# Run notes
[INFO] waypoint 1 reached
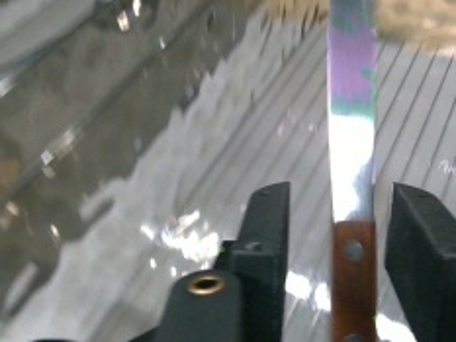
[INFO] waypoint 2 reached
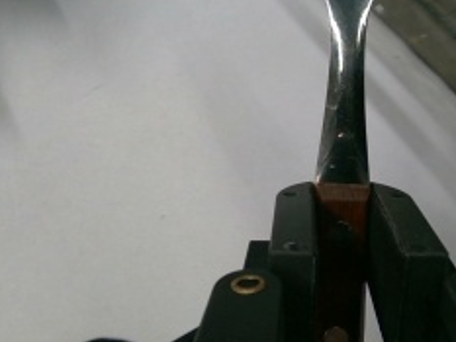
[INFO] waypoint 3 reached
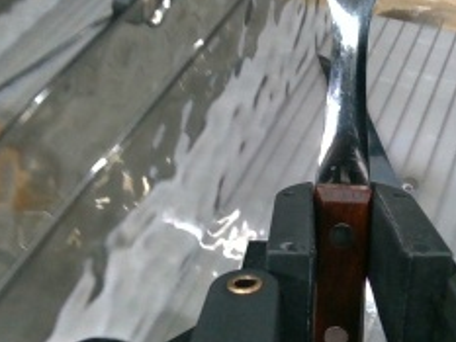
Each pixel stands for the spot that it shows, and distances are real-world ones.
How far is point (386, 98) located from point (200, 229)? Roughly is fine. ~4 in
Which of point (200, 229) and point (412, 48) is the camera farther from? point (412, 48)
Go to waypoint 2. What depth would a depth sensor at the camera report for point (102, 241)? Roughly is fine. ~7 in
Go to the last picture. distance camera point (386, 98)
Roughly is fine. ~8 in
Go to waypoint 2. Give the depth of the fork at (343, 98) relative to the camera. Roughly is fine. ~3 in
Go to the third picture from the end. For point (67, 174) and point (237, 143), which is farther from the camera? point (237, 143)
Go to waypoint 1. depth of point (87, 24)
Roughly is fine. ~7 in
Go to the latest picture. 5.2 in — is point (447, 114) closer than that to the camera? no
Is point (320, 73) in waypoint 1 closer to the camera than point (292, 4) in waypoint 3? no
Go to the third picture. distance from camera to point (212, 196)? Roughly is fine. ~7 in
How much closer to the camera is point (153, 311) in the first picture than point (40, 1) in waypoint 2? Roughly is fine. 3 in
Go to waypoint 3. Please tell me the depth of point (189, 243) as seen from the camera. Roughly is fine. ~7 in
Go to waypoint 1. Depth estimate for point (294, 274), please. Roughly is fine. ~7 in
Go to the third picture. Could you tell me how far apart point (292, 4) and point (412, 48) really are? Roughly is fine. ~3 in
